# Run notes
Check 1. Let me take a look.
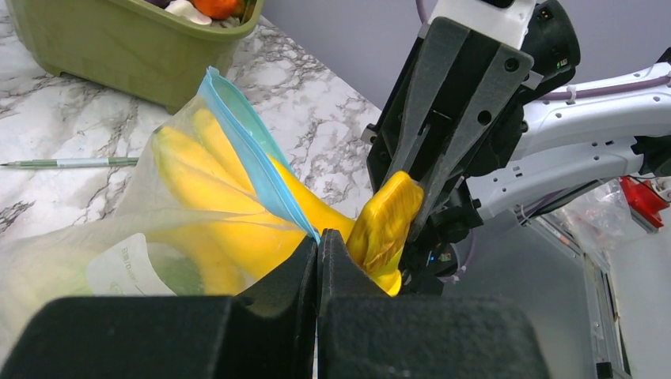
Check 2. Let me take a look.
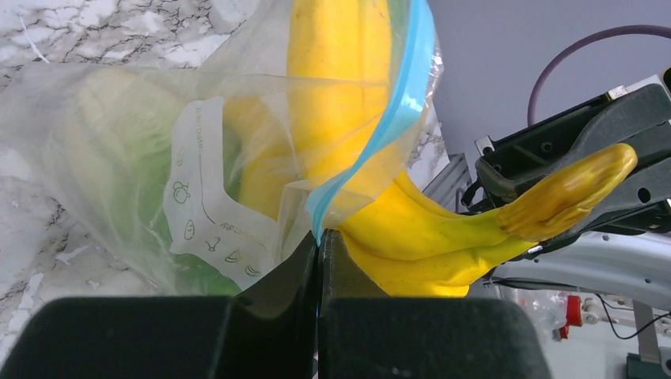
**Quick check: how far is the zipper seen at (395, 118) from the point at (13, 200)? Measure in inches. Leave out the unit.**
9.8

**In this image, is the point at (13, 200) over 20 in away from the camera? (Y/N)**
N

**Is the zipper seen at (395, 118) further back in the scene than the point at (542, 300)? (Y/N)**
N

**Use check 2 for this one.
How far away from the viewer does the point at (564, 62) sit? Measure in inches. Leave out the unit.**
22.3

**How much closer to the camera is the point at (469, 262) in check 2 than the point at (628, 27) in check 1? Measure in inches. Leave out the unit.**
15.9

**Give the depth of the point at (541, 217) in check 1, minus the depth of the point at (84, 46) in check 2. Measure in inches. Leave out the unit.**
23.8

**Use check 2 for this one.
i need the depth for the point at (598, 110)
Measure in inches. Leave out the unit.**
7.6

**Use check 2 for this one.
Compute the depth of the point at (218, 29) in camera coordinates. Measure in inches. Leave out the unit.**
13.0

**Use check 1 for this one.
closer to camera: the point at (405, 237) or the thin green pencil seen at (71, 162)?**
point at (405, 237)

